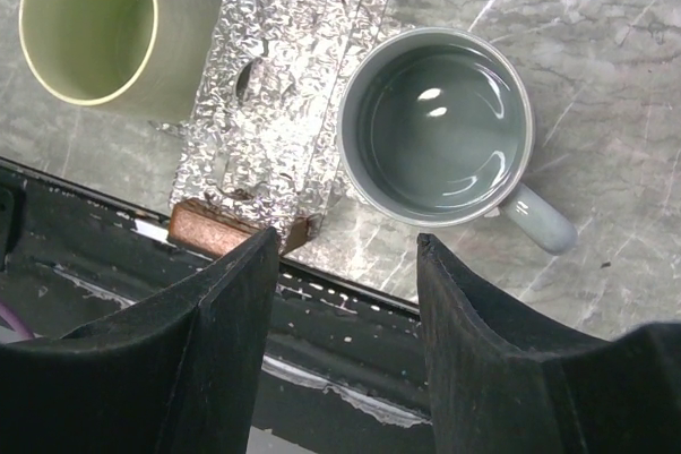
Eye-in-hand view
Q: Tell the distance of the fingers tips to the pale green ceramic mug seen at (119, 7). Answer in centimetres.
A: Around 27.4 centimetres to the pale green ceramic mug seen at (119, 7).
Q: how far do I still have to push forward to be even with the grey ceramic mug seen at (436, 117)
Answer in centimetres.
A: Roughly 13.9 centimetres ahead of the tips.
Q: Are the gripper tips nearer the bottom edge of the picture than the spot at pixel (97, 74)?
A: Yes.
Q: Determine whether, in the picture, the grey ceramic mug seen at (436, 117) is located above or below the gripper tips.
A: The grey ceramic mug seen at (436, 117) appears above the gripper tips in the picture.
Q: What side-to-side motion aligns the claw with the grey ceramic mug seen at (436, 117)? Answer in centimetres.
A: From here, 4.9 centimetres to the right.
